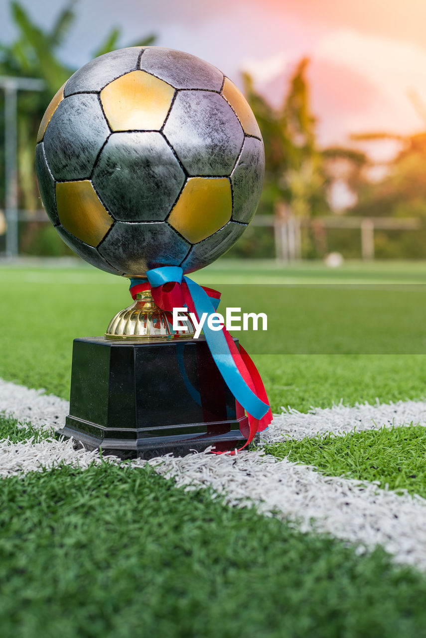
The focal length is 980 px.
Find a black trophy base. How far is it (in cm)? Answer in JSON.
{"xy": [150, 400], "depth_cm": 89.0}
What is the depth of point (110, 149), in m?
0.86
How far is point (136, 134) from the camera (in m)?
0.86
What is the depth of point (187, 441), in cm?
89.1
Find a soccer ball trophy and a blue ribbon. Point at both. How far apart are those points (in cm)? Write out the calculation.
Soccer ball trophy: at (154, 228), depth: about 88.6 cm
Blue ribbon: at (212, 337), depth: about 89.8 cm
Gap across the image: about 11.3 cm
Depth gap = 89.8 - 88.6 = 1.2 cm
Distance = sqrt(gap across the image^2 + depth gap^2) = sqrt(11.3^2 + 1.2^2) = 11.4 cm
